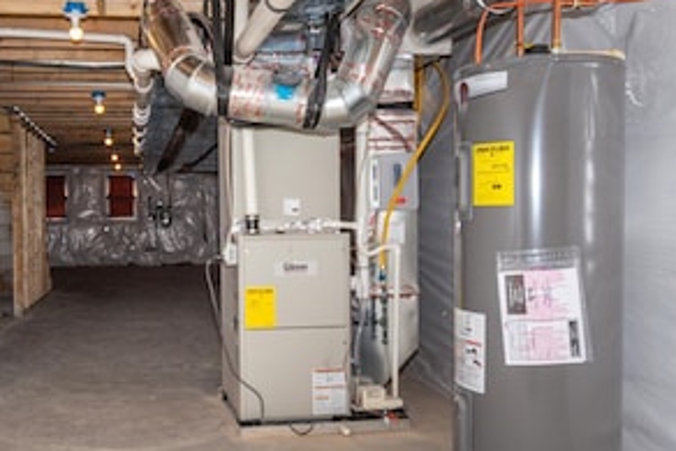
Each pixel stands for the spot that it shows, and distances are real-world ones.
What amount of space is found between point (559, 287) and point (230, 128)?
1.76 metres

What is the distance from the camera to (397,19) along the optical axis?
2898 mm

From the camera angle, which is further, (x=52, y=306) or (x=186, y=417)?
(x=52, y=306)

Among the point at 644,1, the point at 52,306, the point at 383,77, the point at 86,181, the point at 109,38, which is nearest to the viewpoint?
the point at 644,1

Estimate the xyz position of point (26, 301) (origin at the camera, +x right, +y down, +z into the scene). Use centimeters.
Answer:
(-332, 81, 661)

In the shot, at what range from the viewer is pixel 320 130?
3.08m

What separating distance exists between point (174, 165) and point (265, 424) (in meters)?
6.80

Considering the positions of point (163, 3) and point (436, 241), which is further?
point (436, 241)

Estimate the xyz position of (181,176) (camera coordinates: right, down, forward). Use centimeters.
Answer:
(-294, -90, 1204)

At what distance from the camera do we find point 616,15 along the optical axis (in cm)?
261

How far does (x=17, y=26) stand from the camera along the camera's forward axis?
368 cm

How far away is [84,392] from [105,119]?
381 centimetres

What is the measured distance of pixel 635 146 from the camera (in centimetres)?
252

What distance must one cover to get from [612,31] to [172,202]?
10.2 meters

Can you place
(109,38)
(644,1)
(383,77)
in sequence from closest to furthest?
(644,1) → (383,77) → (109,38)

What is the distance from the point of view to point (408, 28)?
318 centimetres

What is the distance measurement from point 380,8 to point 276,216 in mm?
1067

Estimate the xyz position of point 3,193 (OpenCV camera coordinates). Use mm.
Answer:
(-3953, -390, 7309)

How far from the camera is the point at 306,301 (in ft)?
10.7

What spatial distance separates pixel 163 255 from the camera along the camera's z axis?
39.7 feet

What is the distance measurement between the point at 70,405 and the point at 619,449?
2615 mm

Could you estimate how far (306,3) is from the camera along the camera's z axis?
2.58 m

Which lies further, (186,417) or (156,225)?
(156,225)
